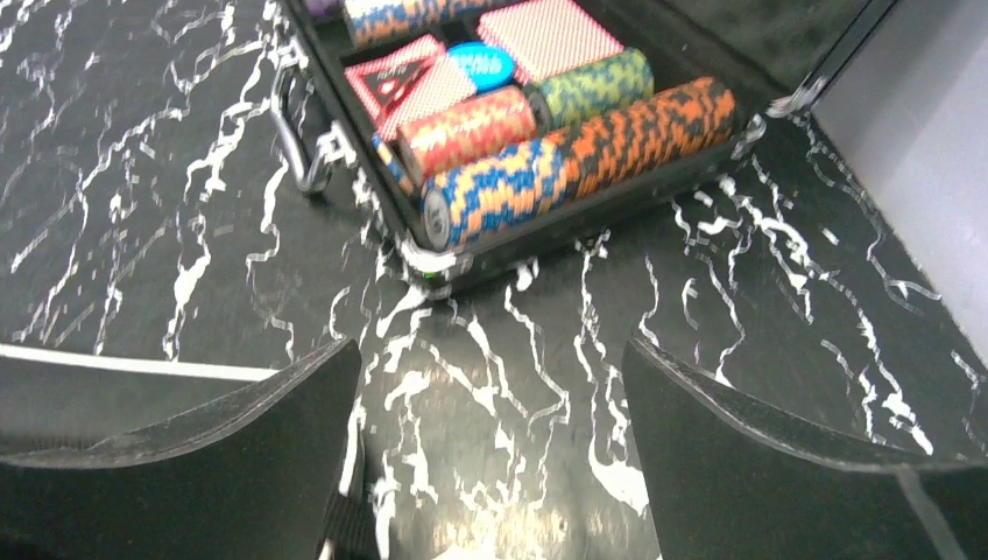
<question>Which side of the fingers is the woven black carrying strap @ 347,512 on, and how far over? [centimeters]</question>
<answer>5.0 left</answer>
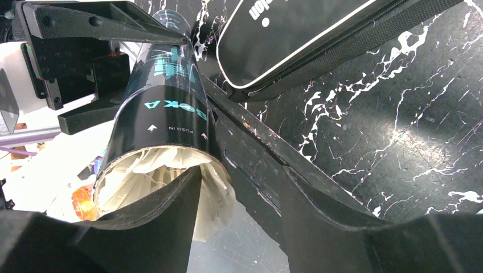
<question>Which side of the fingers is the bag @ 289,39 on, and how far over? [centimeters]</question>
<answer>5.7 right</answer>
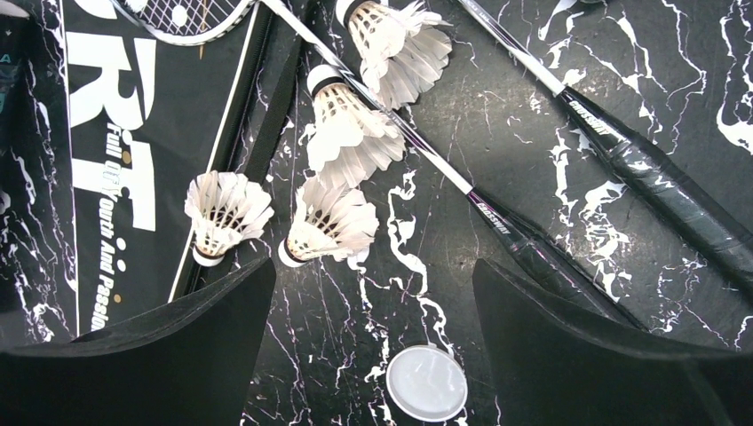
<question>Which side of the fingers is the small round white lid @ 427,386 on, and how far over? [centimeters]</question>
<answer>4.3 right</answer>
